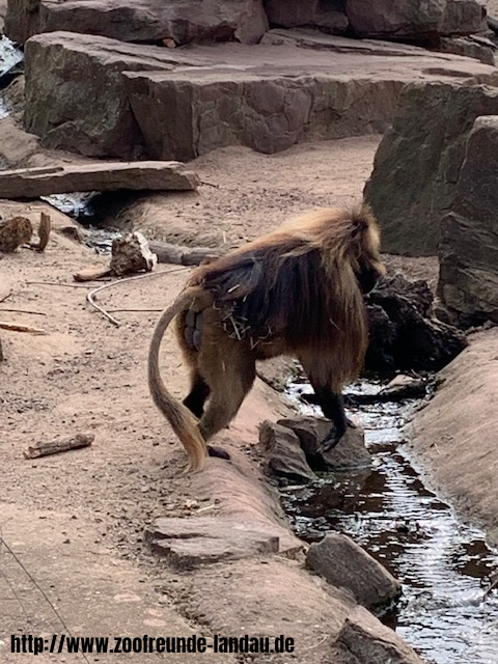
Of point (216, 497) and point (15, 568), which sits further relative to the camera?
point (216, 497)

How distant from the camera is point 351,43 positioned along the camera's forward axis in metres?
14.9

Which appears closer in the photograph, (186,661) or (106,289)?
(186,661)

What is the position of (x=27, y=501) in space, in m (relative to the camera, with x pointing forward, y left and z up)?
(4.67, 0.82, -0.63)

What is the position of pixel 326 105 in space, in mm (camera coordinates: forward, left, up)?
(13055, -796, 2334)

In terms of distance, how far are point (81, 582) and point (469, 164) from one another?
4647 mm

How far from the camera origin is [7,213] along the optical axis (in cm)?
1048

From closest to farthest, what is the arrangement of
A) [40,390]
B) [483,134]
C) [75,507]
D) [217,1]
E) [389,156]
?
1. [75,507]
2. [40,390]
3. [483,134]
4. [389,156]
5. [217,1]

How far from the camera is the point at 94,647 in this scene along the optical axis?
11.3 feet

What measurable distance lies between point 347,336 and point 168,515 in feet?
3.99

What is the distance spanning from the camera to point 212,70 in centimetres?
1299

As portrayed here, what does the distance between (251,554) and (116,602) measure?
1.88ft

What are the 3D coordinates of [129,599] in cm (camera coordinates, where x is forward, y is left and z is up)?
(379, 36, -80)

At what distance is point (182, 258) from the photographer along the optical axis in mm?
9211

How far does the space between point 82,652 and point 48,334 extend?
396cm

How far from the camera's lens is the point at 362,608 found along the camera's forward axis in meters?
3.71

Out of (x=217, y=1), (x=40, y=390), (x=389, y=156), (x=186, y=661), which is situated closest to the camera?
(x=186, y=661)

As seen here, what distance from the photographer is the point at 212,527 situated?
4344 mm

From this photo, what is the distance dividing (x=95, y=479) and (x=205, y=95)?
7.85 meters

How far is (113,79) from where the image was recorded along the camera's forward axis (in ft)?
41.9

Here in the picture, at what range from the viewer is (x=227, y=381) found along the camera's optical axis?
5.25 m

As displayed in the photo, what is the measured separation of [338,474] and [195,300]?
1237mm

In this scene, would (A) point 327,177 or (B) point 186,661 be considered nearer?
(B) point 186,661
